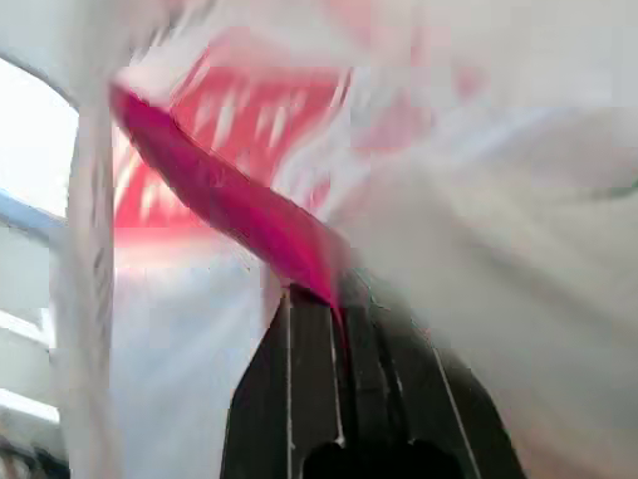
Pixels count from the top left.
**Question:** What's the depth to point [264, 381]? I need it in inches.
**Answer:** 2.5in

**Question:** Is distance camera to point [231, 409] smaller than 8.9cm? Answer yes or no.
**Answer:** yes

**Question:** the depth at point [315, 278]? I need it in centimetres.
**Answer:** 7.7cm

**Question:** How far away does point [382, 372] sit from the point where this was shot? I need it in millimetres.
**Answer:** 65mm

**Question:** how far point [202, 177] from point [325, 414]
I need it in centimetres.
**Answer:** 5.6cm

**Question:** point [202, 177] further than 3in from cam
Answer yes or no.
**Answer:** yes

